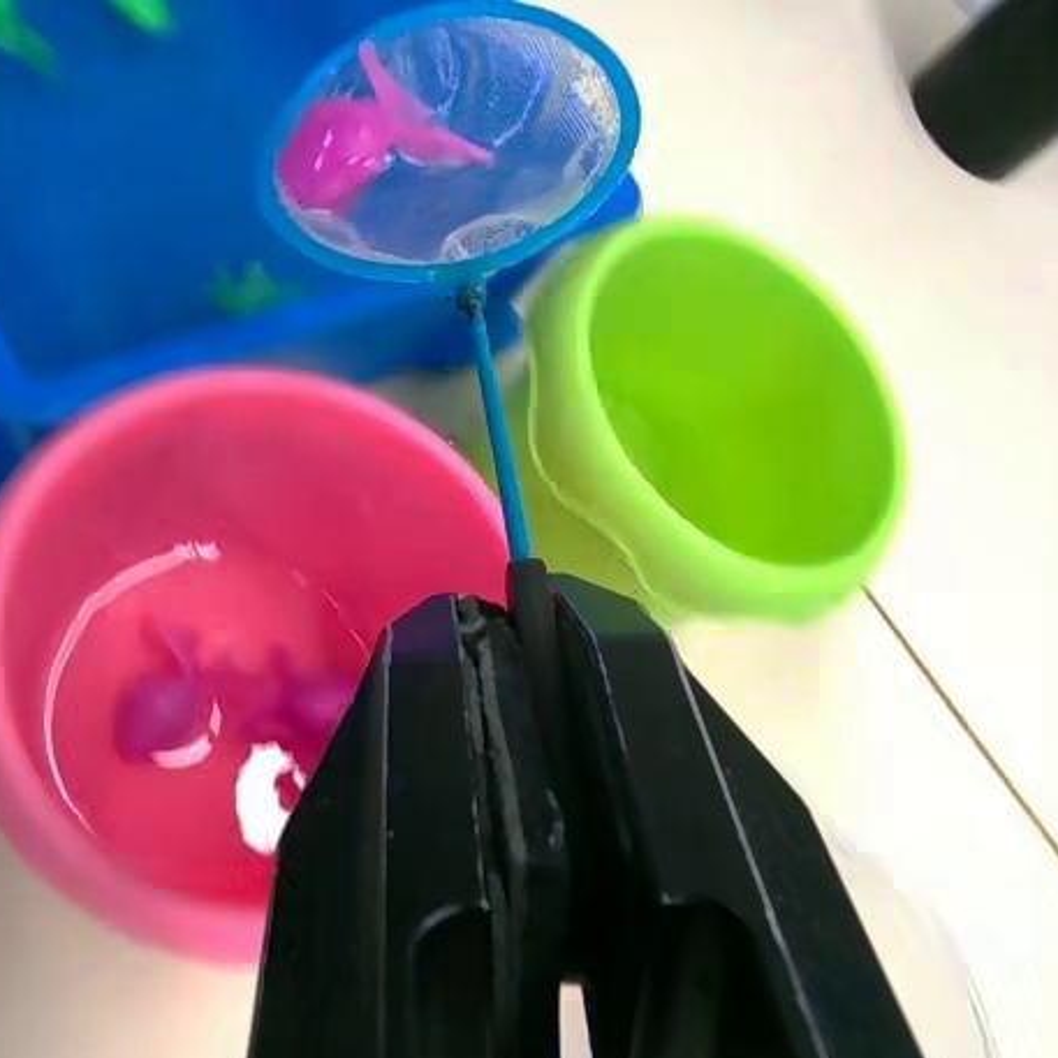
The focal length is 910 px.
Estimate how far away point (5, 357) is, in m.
0.190
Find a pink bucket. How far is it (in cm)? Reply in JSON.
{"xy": [281, 485], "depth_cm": 22.1}
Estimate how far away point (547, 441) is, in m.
0.225
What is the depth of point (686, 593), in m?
0.220
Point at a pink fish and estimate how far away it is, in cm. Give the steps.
Pixel: (343, 144)
Opposite edges: (328, 212), (424, 106)
Size in the image = √((424 - 328)² + (212 - 106)²) = 143 px
Real size ≈ 3.1 cm
Depth = focal length · real size / size in the image = 910 · 3.1 / 143 = 19.7 cm
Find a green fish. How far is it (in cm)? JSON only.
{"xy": [24, 47], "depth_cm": 28.2}
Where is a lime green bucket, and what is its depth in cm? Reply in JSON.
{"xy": [709, 429], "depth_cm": 29.4}
